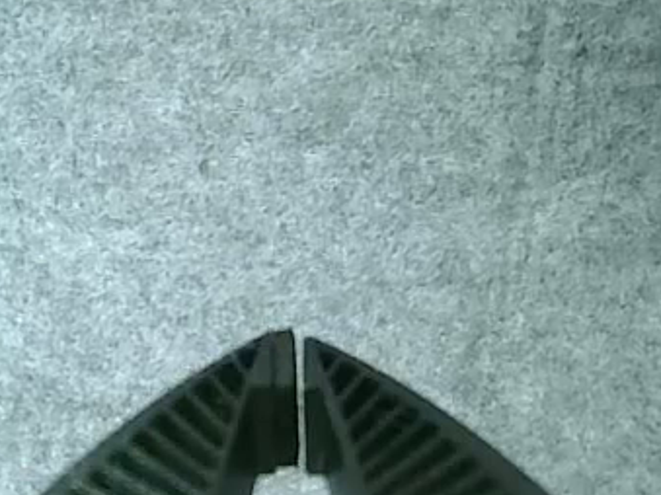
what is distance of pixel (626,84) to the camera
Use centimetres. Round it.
Roughly 24cm.

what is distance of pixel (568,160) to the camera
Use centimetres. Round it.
Roughly 25cm.

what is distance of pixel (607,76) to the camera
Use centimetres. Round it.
Roughly 25cm.

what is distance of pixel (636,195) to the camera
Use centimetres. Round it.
Roughly 25cm.

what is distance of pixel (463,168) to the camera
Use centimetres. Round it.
Roughly 26cm.

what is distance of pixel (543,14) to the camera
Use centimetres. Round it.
Roughly 25cm.

